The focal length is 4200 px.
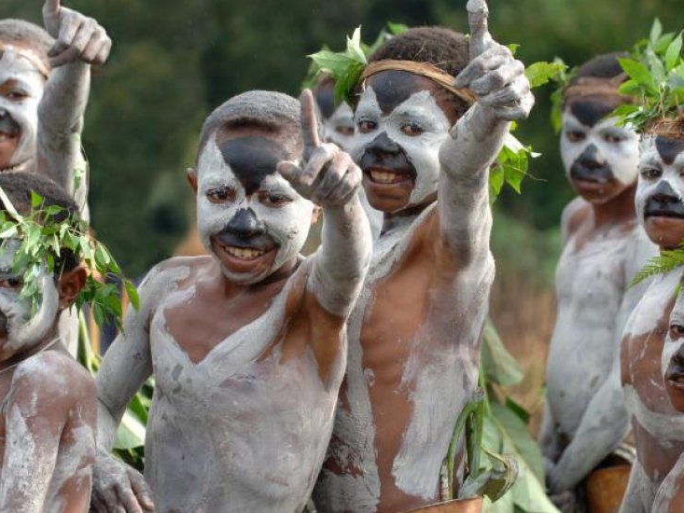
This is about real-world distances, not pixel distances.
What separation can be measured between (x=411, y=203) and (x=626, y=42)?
18195mm

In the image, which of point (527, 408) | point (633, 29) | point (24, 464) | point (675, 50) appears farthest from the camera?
point (633, 29)

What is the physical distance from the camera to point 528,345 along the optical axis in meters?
26.0

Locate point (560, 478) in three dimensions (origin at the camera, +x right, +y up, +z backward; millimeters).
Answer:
(755, -770, -14520)

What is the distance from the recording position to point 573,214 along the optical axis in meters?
16.2

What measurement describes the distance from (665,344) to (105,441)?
1.58 metres

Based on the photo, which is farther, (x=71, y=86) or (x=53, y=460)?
(x=71, y=86)

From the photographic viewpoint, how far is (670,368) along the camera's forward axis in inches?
453

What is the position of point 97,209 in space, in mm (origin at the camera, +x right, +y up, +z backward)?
(-1571, 303, -27032)

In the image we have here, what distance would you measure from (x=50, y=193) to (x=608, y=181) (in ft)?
13.5

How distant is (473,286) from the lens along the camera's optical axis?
38.5 feet

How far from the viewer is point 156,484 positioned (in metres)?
11.5

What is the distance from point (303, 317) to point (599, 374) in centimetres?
366

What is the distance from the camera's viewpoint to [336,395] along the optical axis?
11479 millimetres

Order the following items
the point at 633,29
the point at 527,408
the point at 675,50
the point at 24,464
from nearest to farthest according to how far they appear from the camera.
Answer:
the point at 24,464
the point at 675,50
the point at 527,408
the point at 633,29

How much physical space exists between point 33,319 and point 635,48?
5368 millimetres

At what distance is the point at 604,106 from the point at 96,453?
465cm

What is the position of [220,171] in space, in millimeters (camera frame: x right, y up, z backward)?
(-329, 232, -11398)

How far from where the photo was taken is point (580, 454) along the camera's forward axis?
1438cm

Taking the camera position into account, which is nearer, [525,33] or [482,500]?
[482,500]

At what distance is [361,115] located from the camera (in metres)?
12.1

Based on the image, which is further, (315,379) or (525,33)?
(525,33)

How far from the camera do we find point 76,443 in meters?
10.8
